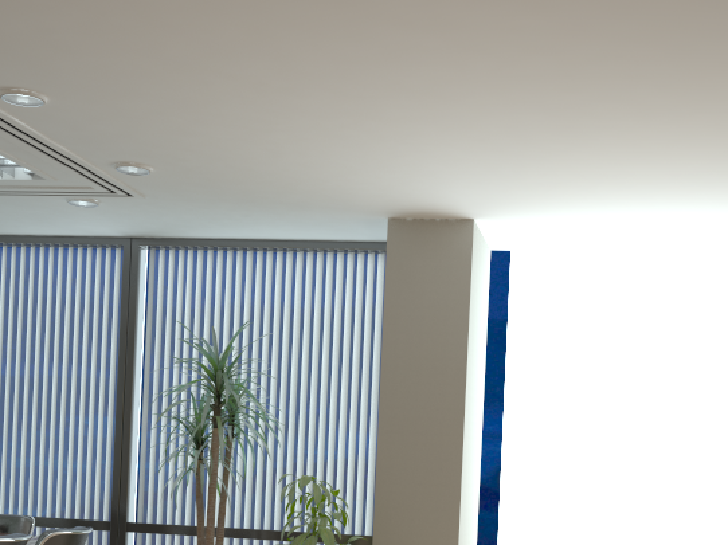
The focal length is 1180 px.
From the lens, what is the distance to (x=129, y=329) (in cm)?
958

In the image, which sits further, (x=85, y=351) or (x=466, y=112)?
(x=85, y=351)

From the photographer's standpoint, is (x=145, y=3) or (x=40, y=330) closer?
(x=145, y=3)

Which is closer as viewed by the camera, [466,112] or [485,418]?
[466,112]

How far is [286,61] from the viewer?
5.38 m

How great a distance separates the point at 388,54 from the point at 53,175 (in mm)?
3296

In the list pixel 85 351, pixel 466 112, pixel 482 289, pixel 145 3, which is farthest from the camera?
pixel 85 351

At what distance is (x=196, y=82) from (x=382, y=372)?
120 inches

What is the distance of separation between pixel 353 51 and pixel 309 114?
966 mm

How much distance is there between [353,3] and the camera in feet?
15.4

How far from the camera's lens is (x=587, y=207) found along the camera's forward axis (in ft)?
25.3

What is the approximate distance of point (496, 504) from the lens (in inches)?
1354

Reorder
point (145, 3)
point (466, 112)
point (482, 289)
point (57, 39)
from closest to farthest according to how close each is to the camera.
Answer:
point (145, 3)
point (57, 39)
point (466, 112)
point (482, 289)

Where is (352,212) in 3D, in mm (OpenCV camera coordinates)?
(-73, -395, 8310)

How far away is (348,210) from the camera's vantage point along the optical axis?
8.24 m

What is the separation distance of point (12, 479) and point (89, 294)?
1.64 meters

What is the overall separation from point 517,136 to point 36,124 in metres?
2.55

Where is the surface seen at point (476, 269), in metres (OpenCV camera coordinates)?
(0.79, -0.02, 8.46)

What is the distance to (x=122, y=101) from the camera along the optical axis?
6.12m

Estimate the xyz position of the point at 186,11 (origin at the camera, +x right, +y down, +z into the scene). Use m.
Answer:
(-0.68, -0.99, 4.90)

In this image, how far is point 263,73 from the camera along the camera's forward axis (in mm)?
5560

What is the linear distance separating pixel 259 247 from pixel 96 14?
14.9 feet

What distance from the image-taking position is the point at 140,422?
9602 mm
